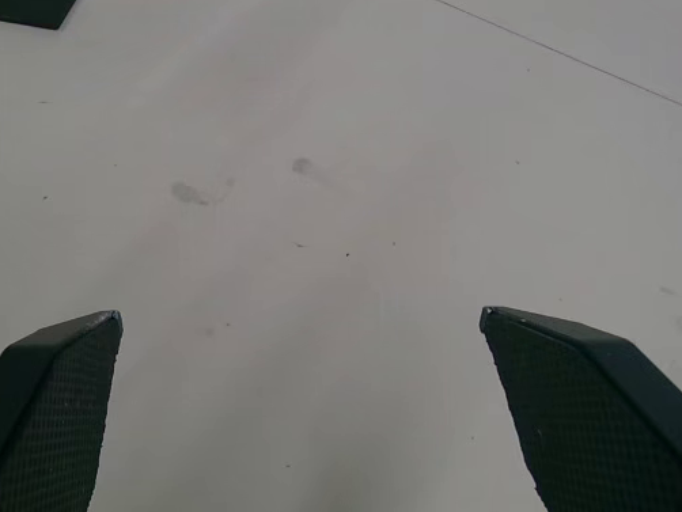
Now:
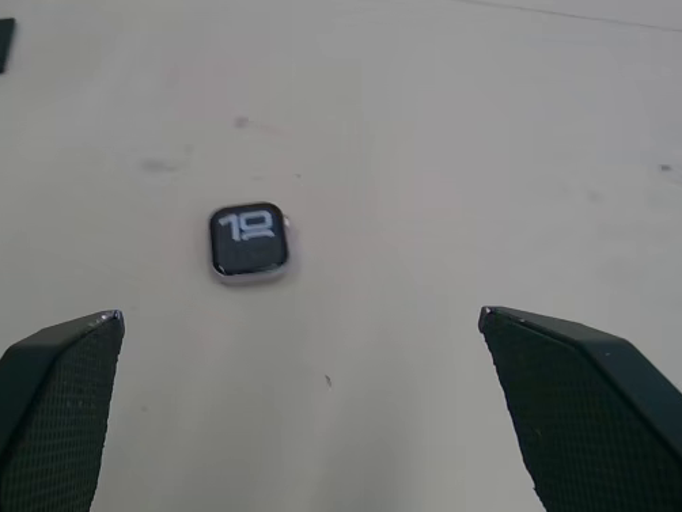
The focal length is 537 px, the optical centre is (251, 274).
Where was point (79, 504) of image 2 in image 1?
on the gripper
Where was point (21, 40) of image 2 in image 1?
out of view
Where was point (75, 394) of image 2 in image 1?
on the gripper
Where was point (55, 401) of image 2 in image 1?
on the gripper
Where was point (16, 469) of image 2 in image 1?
on the gripper
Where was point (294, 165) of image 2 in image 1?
[350, 242]
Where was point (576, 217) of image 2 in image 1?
out of view
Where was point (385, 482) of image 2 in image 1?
out of view
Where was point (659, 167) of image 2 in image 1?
out of view
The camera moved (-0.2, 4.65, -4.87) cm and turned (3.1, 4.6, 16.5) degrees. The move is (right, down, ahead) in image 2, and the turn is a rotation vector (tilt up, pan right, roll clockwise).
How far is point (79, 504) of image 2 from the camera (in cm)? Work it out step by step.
Match in image 1: it moves with the camera, so can't triangulate
Estimated depth ≈ 7.8 cm
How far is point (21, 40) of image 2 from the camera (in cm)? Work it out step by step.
Match in image 1: out of view, so can't triangulate
Estimated depth ≈ 34.3 cm
